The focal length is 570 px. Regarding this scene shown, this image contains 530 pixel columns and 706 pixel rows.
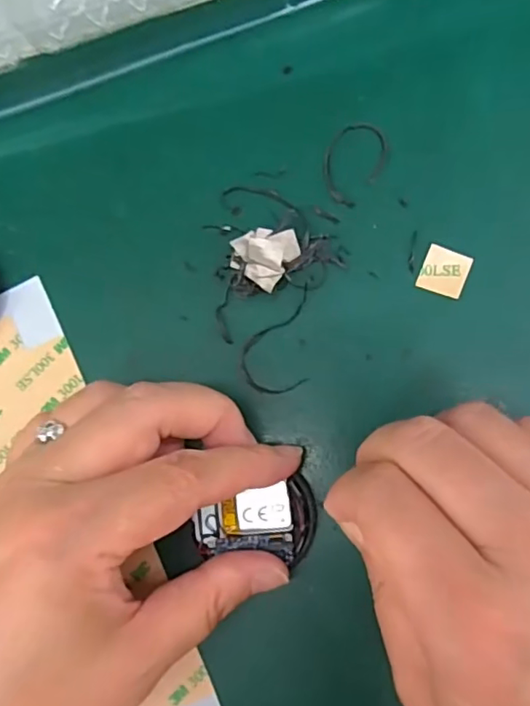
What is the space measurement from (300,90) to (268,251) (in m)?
0.07

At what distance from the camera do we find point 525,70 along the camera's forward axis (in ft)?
0.67

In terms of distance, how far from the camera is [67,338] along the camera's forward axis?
8.42 inches

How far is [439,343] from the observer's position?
7.58 inches

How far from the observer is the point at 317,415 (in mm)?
196

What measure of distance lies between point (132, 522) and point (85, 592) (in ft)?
0.07

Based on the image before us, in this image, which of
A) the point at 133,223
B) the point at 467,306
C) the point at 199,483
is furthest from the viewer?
the point at 133,223

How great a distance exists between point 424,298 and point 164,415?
0.316 ft

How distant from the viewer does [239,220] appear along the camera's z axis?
211 mm

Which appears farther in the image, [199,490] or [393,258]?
[393,258]

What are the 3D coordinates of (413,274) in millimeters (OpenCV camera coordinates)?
(52, -27, 198)

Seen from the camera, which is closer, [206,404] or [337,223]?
[206,404]

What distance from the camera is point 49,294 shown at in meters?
0.22

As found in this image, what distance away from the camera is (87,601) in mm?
141

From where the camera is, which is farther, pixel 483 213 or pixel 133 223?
pixel 133 223

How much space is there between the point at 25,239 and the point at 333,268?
0.381 ft

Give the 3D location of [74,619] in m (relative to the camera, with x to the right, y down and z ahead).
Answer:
(-0.047, 0.066, 0.139)

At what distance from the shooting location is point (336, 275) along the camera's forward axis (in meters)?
0.20

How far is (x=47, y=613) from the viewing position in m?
0.14

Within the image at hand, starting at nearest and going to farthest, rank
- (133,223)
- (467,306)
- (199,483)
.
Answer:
1. (199,483)
2. (467,306)
3. (133,223)

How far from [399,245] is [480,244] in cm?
2.8

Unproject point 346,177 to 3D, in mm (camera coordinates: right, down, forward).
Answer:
(29, -61, 206)

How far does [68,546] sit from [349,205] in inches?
5.61
